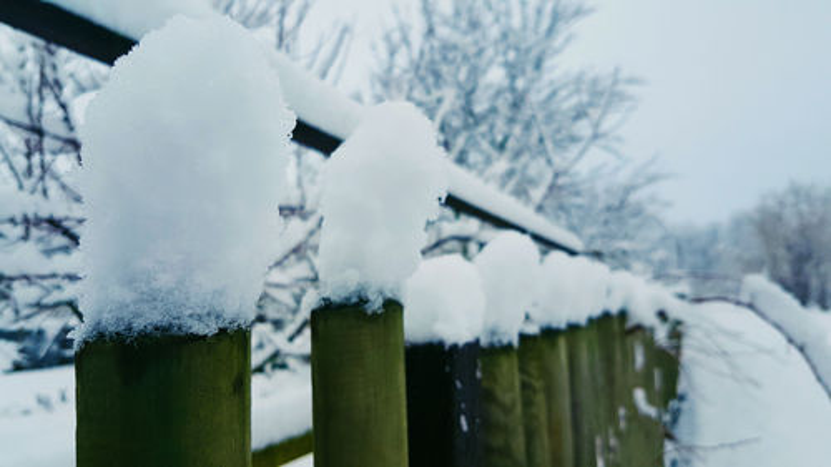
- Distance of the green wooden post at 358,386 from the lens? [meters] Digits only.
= 0.547
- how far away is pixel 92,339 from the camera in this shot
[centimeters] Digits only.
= 38.5
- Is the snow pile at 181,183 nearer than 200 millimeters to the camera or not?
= No
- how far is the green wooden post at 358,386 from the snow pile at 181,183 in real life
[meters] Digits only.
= 0.235
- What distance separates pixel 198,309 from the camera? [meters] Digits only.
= 0.401
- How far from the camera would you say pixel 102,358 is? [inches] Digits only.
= 15.2
